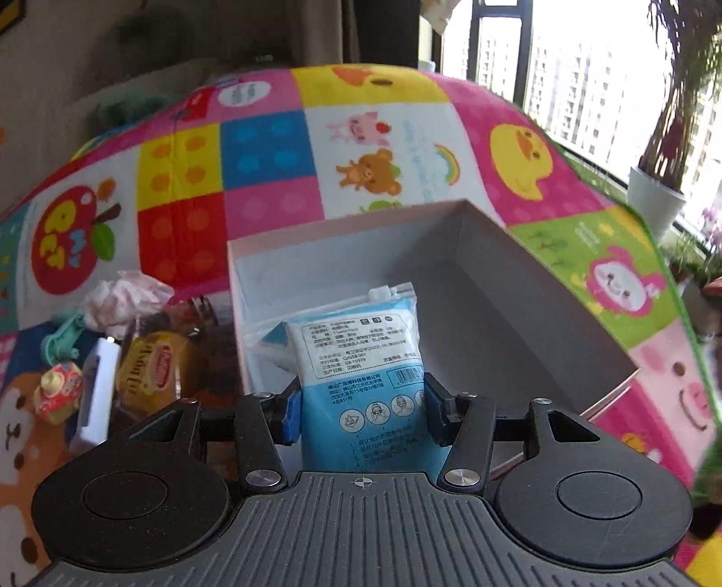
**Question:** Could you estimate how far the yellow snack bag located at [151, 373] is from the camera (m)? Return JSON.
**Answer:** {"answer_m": 0.172}

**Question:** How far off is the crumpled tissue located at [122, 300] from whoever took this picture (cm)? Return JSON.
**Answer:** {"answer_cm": 22.5}

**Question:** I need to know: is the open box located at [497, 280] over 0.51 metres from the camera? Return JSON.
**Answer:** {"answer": false}

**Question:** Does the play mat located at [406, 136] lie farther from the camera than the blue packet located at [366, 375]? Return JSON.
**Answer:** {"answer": true}

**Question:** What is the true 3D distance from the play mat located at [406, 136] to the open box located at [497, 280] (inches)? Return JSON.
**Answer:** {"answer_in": 8.4}

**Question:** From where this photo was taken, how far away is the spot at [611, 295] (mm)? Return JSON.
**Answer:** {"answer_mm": 285}

